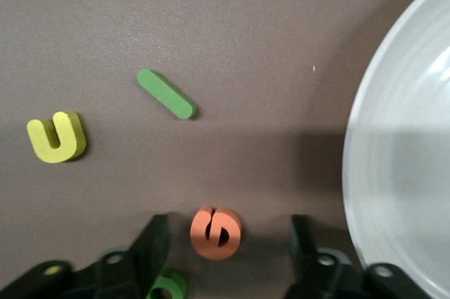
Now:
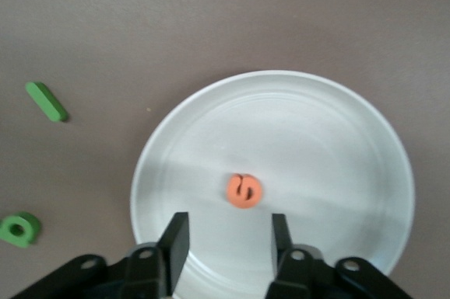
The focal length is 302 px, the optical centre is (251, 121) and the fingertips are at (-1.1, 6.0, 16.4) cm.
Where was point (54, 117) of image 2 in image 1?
[184, 113]
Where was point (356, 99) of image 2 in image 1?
out of view
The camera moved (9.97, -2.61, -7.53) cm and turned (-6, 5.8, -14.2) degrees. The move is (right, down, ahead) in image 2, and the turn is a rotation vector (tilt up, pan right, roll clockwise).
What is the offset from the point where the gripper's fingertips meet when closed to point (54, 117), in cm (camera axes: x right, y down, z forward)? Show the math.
Match in image 1: (184, 113)
Lens distortion: small
Without the rotation = (184, 113) rotated by (6, -5.8, 14.2) degrees = (159, 60)
Parallax in x = 159 − 54 = 105 px
Pixels from centre = 159 − 251 = -92 px
Depth = (focal length × move right − pixels from centre × move ahead) ÷ parallax = (302 × 9.97 − (-92) × (-7.53)) ÷ 105 = (3010.94 − 692.76) ÷ 105 = 2318.18 ÷ 105 = 22.1 cm
Right of the camera = (x − centre x) × depth ÷ focal length = (54 − 251) × 22.1 ÷ 302 = -14.4 cm
Down from the camera = (y − centre y) × depth ÷ focal length = (117 − 121) × 22.1 ÷ 302 = -0.3 cm
From the fingertips = (right, down, depth) − fingertips = (-14.4, -0.3, 22.1) − (-1.1, 6.0, 16.4) = (-13.3, -6.3, 5.7) cm
Is that point where the fingertips would close? no
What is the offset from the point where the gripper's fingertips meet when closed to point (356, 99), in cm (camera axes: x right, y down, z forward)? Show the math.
Match in image 1: out of view, so can't triangulate
Depth by eye ≈ 20.2 cm
Right of the camera = (x − centre x) × depth ÷ focal length = (356 − 251) × 20.2 ÷ 302 = 7.0 cm
Down from the camera = (y − centre y) × depth ÷ focal length = (99 − 121) × 20.2 ÷ 302 = -1.5 cm
From the fingertips = (right, down, depth) − fingertips = (7.0, -1.5, 20.2) − (-1.1, 6.0, 16.4) = (8.1, -7.5, 3.8) cm
Is that point where the fingertips would close? no
